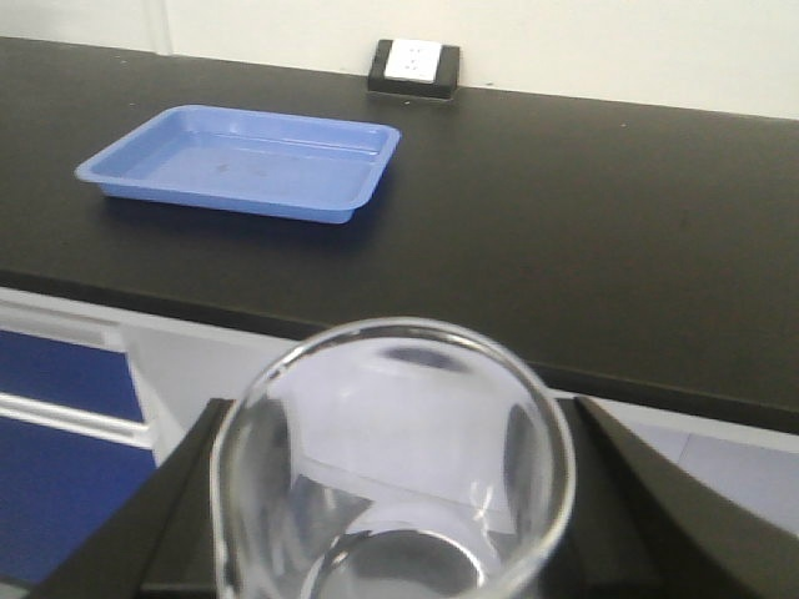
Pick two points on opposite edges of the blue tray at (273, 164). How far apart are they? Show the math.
True size ≈ 32.8 cm
Edges: (108, 147), (380, 176)
Apparent size = √((380 − 108)² + (176 − 147)²) = 274 px
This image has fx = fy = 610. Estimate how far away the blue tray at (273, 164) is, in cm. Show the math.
Depth = focal length × true size ÷ apparent size = 610 × 32.8 ÷ 274 = 73.0 cm
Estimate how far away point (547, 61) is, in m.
1.072
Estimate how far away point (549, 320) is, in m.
0.538
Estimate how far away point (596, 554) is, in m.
0.087
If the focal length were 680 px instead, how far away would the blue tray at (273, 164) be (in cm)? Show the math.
Depth = focal length × true size ÷ apparent size = 680 × 32.8 ÷ 274 = 81.4 cm
